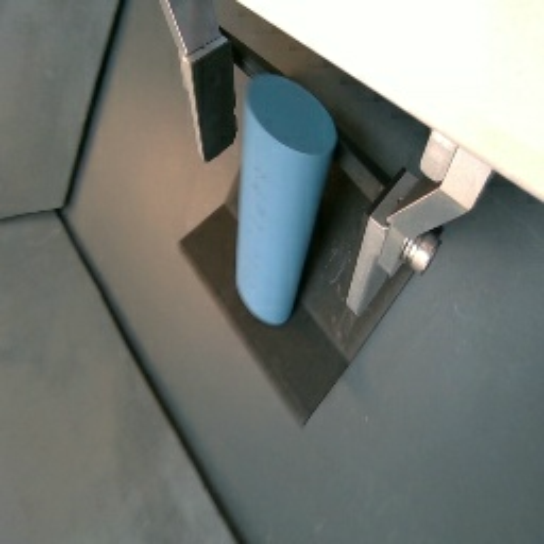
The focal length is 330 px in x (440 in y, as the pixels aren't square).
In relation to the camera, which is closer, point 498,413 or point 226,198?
point 498,413

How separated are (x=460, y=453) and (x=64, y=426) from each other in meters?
0.30

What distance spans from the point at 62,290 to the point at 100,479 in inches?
5.71

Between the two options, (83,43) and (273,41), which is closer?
(273,41)

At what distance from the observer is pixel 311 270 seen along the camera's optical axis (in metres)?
0.21

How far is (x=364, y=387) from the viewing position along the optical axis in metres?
0.20

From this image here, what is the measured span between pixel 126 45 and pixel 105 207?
113 millimetres

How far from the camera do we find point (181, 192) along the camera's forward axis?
26.8cm

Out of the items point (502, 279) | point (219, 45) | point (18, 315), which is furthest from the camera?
point (18, 315)

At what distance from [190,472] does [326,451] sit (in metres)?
0.12

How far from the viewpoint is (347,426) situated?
0.21 meters

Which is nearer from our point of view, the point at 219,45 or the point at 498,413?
the point at 219,45

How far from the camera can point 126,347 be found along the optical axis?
0.31m

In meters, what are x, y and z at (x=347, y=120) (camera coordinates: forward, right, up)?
(0.195, 0.048, 0.067)

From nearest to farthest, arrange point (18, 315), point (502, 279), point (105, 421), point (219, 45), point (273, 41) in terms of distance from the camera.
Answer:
point (219, 45)
point (502, 279)
point (273, 41)
point (105, 421)
point (18, 315)

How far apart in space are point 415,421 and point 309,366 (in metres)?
0.07

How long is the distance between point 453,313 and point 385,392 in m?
0.05

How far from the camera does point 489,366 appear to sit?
0.17 metres

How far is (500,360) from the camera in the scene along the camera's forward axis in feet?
0.54

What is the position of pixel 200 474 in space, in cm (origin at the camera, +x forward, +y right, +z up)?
(27.7, -5.5, -12.8)

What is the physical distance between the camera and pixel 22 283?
13.02 inches

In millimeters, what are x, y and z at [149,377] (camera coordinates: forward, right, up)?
(309, -108, -74)

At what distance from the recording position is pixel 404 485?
19.5 cm
